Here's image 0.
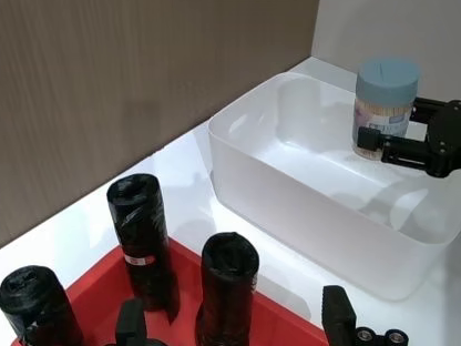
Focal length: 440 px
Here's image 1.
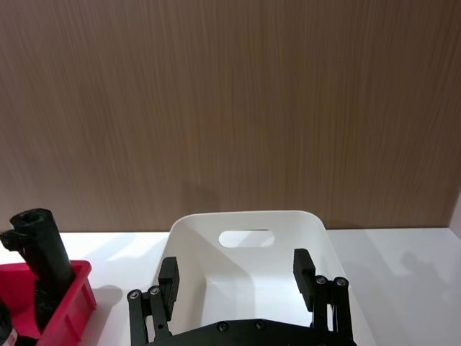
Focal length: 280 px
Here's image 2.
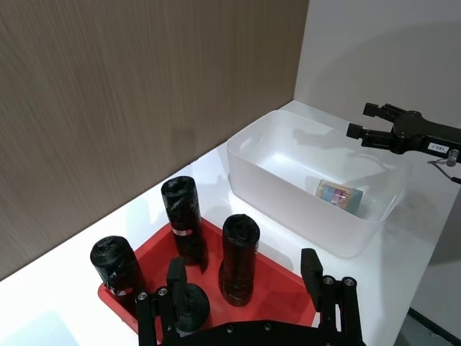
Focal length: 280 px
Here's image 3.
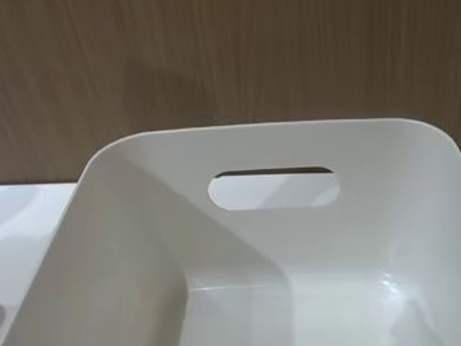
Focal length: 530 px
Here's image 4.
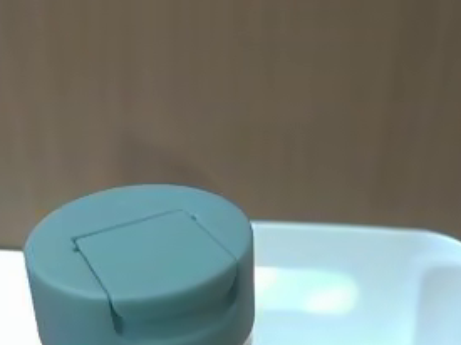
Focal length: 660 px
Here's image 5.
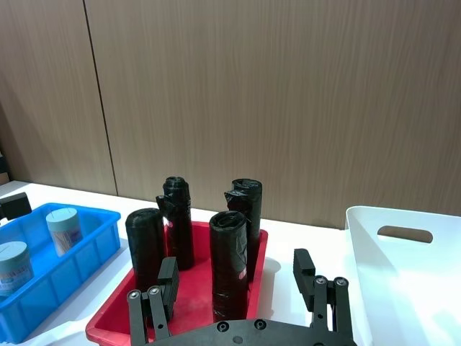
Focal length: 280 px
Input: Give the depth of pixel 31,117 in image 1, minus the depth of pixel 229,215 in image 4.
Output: 32.9 centimeters
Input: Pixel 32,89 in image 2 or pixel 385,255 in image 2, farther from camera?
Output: pixel 385,255 in image 2
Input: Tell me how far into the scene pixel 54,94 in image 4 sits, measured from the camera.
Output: 45.2 centimeters
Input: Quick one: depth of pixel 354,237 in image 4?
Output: 37.0 centimeters
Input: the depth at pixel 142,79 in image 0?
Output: 57.2 centimeters
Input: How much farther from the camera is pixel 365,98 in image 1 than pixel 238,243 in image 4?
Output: 28.4 centimeters
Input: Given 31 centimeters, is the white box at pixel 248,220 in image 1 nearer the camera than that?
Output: no
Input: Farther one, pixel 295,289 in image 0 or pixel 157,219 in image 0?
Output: pixel 295,289 in image 0
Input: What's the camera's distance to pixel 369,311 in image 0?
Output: 47.8 centimeters
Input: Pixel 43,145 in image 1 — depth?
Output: 48.6 centimeters
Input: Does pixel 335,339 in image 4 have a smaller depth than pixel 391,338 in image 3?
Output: no
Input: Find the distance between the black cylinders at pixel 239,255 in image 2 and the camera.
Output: 32.4 centimeters
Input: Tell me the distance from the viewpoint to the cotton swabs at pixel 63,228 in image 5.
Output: 48.4 centimeters
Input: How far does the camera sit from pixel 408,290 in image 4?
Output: 38.4 centimeters
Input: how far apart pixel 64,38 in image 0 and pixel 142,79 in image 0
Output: 13.1 centimeters
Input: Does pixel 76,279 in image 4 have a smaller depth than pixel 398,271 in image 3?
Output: yes
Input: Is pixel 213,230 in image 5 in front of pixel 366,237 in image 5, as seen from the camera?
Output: yes
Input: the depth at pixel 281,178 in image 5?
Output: 60.1 centimeters
